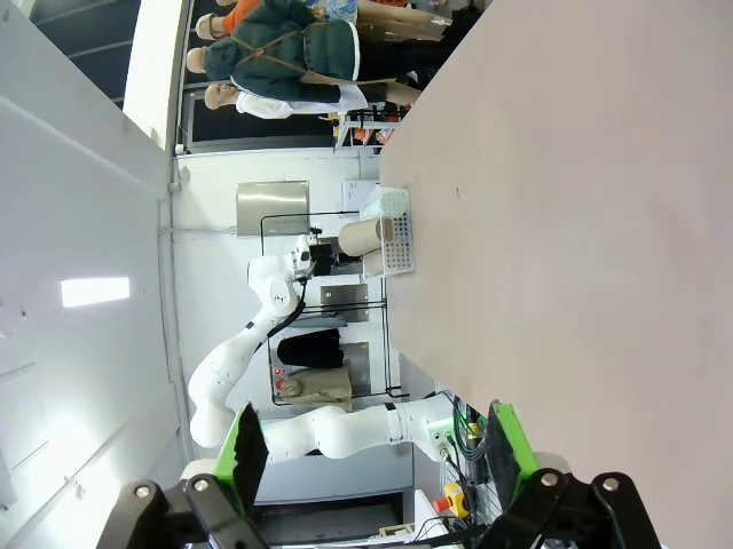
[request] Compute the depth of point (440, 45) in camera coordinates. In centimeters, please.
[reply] 196.9 cm
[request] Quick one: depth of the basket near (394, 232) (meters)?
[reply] 0.909 m
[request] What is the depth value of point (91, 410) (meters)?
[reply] 2.211 m
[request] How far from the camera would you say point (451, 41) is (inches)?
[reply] 79.6 in
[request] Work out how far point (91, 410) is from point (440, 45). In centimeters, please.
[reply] 306.7 cm
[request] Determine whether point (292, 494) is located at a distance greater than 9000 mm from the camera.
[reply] no
